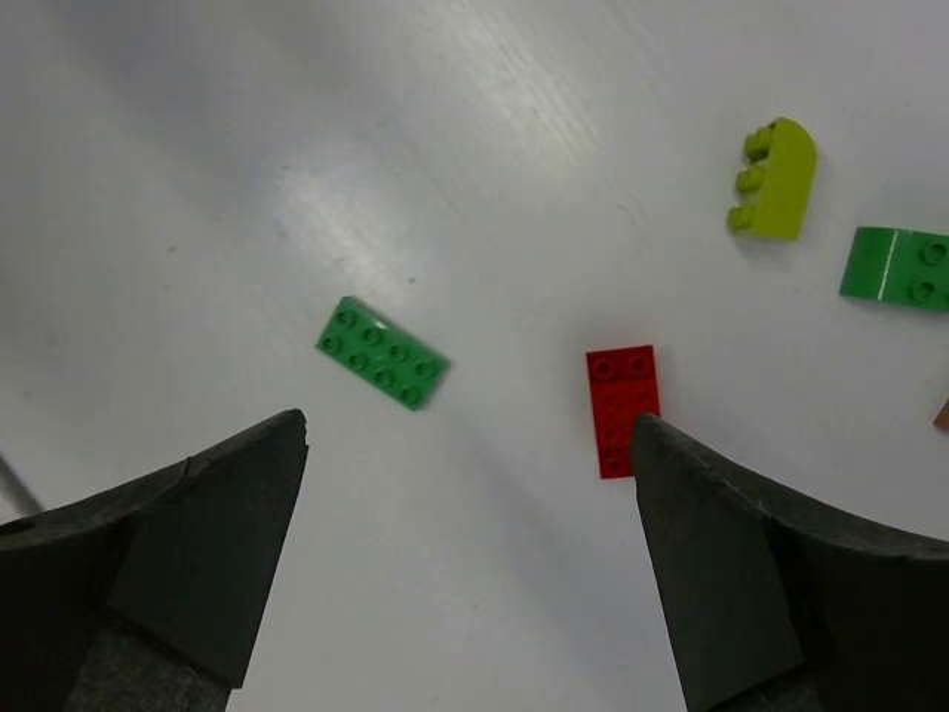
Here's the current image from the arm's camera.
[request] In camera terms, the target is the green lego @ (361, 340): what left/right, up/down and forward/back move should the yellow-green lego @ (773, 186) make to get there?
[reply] 18.3 centimetres left, then 6.2 centimetres down, then 6.4 centimetres forward.
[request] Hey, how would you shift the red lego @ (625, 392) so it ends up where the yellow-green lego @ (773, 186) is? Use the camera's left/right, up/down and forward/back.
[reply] 5.3 centimetres right, then 8.7 centimetres up, then 3.7 centimetres back.
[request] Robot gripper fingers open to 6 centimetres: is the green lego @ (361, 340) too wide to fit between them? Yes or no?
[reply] No.
